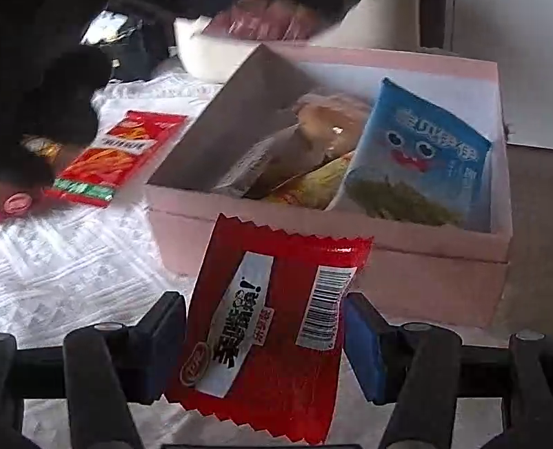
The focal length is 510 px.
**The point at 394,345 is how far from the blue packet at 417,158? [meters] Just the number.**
0.228

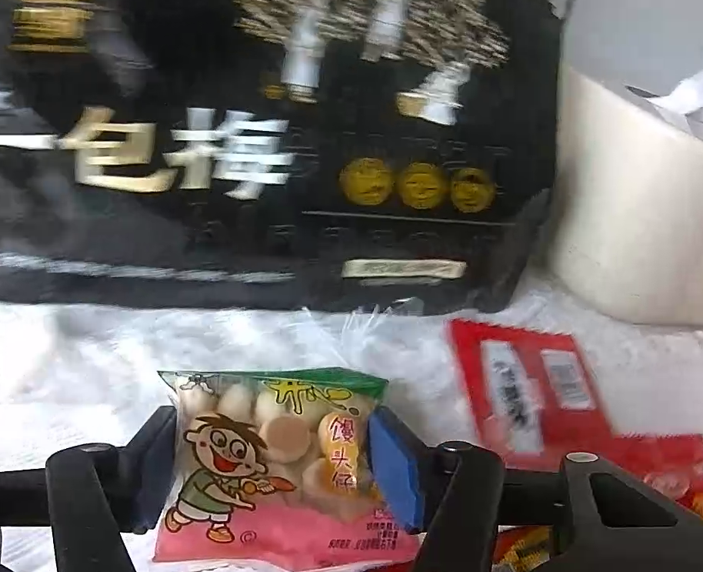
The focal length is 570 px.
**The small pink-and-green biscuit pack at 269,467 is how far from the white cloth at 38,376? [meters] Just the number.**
0.092

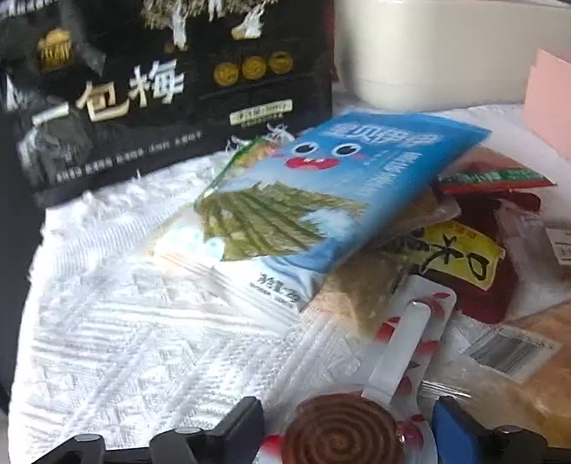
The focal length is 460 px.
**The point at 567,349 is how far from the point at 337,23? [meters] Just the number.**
0.332

